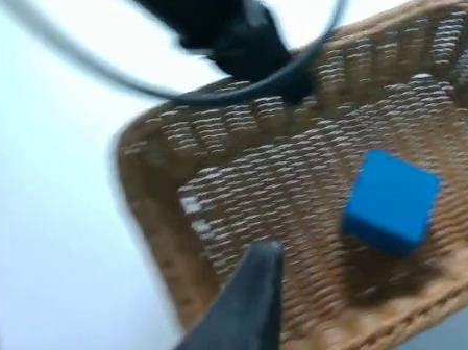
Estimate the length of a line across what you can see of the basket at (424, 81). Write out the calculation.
True size ≈ 21.5 cm
Edges: (315, 70), (426, 328)
Apparent size = sqrt((426 - 315)^2 + (328 - 70)^2) = 281 px
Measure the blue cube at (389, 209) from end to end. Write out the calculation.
True size ≈ 7.1 cm
Edges: (375, 246), (407, 163)
Apparent size = sqrt((407 - 375)^2 + (246 - 163)^2) = 89 px
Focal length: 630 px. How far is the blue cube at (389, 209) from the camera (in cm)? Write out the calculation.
Depth = focal length * true size / apparent size = 630 * 7.1 / 89 = 50.3 cm
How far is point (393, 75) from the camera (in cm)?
57.8
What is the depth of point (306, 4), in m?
0.670
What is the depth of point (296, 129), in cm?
56.6
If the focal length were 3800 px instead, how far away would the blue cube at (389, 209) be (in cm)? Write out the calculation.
Depth = focal length * true size / apparent size = 3800 * 7.1 / 89 = 303.1 cm
